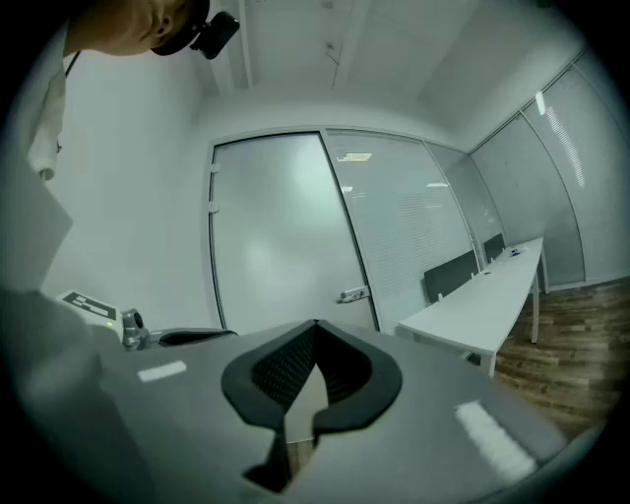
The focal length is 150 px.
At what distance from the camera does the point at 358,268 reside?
2.924 feet

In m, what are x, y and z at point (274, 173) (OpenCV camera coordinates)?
(-0.294, -0.522, 0.945)

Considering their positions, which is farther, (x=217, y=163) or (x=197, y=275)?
(x=217, y=163)

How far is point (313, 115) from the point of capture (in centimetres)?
113.5

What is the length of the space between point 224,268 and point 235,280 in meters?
0.097

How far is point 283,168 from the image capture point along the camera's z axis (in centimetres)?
96.3

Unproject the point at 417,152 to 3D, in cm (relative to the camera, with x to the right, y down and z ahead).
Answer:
(109.0, -104.7, 125.0)

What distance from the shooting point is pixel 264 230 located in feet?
2.806

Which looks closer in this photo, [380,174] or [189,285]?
[189,285]

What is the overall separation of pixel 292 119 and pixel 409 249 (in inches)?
57.95

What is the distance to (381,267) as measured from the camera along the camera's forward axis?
0.910 m

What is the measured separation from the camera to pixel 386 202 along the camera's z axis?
1023mm

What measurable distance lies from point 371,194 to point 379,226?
255 millimetres

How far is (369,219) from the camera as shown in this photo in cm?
97.0

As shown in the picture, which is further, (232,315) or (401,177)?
(401,177)

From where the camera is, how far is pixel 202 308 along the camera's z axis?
2.259ft

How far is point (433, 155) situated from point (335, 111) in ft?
4.000

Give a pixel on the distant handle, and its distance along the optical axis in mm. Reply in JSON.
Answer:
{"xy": [351, 292], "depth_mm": 832}
